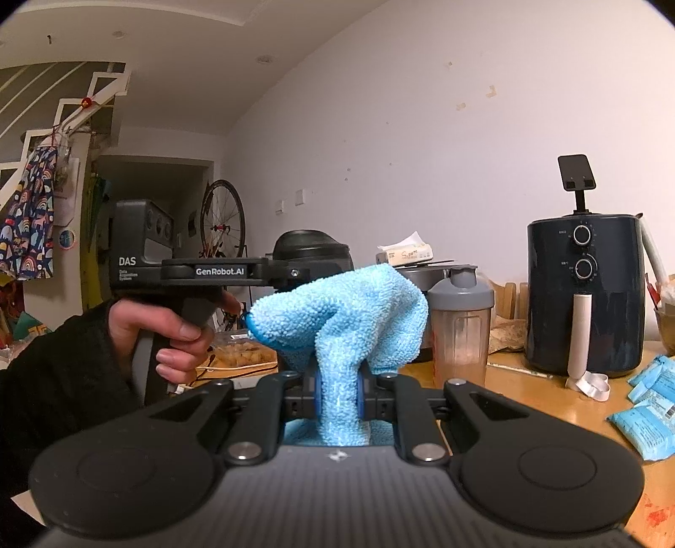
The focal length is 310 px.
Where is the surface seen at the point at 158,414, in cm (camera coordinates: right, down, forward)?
(-4.4, 3.2, 6.4)

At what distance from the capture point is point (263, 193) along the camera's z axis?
2101 mm

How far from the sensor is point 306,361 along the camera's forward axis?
0.117 metres

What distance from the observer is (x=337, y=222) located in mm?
1545

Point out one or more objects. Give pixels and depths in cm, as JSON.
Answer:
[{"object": "fluffy blue microfibre cloth", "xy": [341, 319], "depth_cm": 10.9}]

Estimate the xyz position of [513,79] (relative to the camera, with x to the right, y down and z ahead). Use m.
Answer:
(0.624, -0.718, 0.795)

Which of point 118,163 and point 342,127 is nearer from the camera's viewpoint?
point 342,127

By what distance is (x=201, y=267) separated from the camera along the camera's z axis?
20.1cm

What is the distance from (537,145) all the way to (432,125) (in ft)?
1.442

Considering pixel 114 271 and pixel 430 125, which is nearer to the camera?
pixel 114 271

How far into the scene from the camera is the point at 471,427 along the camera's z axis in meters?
0.063

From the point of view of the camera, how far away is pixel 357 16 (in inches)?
50.48

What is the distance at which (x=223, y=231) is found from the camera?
2381 mm

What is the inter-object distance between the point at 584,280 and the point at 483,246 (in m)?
0.605

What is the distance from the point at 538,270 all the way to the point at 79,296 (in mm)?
2065

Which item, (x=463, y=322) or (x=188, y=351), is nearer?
(x=188, y=351)

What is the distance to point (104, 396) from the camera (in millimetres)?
205

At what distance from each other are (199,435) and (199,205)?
3.144 metres
